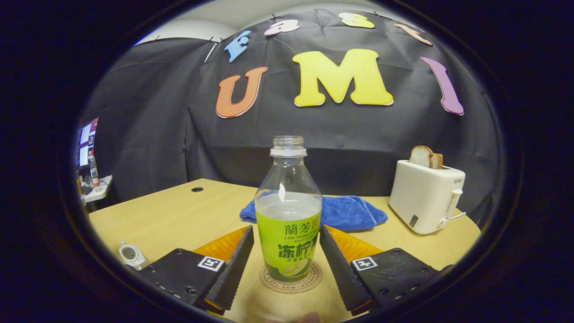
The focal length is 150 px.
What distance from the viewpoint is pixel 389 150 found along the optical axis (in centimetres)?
36.3

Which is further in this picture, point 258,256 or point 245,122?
point 245,122

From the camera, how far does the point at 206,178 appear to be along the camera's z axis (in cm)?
76.5

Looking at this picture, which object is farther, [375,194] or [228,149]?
[228,149]

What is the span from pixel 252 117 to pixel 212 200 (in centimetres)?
40.7

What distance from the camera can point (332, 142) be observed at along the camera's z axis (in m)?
0.44

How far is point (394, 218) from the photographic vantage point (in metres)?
0.28

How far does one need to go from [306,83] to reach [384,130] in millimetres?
336

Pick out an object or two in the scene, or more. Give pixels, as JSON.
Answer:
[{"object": "coaster", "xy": [292, 288]}]

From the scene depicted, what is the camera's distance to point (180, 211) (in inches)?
12.84

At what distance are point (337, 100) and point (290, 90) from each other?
190mm

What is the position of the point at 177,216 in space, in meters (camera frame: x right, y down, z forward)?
(-0.316, 0.167, 0.295)

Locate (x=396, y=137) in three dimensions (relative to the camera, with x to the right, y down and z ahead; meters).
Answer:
(0.338, -0.096, 0.347)

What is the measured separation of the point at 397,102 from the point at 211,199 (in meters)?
0.74

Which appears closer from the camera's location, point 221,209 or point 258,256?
point 258,256

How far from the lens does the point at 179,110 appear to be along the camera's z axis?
73.7 centimetres

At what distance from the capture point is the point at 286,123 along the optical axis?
503 millimetres

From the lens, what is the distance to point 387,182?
0.40m
